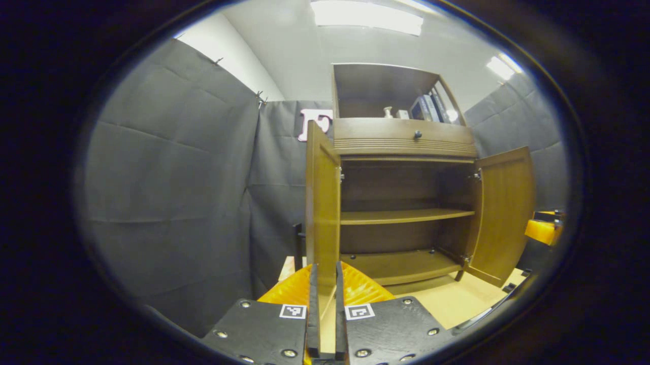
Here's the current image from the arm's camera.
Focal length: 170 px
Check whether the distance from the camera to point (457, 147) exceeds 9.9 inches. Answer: Yes
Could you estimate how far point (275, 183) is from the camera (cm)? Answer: Approx. 115.7 centimeters
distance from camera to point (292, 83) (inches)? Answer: Approx. 89.2 inches
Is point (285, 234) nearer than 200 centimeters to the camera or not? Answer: Yes
